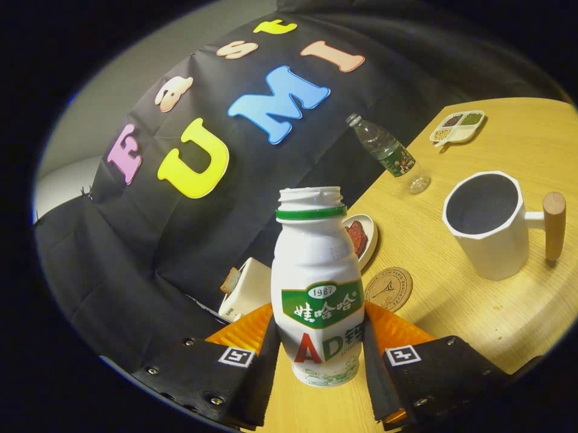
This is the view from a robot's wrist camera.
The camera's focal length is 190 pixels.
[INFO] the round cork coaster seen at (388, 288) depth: 252 mm
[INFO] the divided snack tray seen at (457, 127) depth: 323 mm
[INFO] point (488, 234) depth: 80 mm
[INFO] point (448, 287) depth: 161 mm
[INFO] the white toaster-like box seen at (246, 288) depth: 395 mm
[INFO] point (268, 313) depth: 115 mm
